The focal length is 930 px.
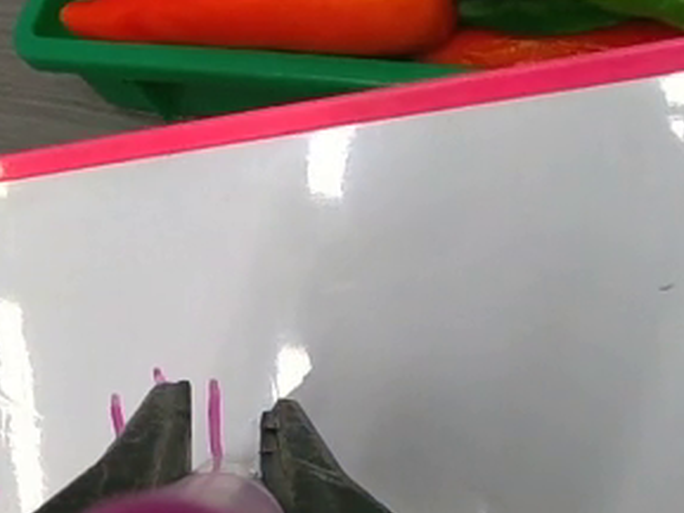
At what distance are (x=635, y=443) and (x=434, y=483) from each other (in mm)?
36

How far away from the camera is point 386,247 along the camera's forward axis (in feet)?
0.587

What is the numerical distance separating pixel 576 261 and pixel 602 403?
2.5cm

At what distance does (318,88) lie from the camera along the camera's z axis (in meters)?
0.341

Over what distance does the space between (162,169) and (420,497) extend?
8.3cm

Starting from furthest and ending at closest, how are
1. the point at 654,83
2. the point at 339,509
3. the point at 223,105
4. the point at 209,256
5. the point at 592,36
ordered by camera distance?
the point at 223,105, the point at 592,36, the point at 209,256, the point at 654,83, the point at 339,509

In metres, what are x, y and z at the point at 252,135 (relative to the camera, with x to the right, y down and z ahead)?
(-0.018, -0.024, 0.185)

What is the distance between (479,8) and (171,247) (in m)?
0.177

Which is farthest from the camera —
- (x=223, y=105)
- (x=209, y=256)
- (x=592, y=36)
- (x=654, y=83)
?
(x=223, y=105)

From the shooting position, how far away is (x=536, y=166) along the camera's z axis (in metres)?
0.172

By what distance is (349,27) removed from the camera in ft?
1.074

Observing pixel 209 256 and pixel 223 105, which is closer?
pixel 209 256

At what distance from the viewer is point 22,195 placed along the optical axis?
0.198 meters

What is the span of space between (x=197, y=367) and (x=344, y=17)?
0.575 ft

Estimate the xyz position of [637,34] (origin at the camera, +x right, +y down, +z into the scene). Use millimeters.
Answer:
(94, -71, 314)

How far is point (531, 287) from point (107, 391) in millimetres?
90

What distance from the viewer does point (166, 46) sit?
1.221ft

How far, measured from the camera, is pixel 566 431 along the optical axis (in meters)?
0.168

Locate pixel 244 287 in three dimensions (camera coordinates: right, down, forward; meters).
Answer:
(-0.020, 0.006, 0.186)

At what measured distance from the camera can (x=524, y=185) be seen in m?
0.173

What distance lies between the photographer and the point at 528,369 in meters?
0.171

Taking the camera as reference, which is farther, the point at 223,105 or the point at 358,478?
the point at 223,105
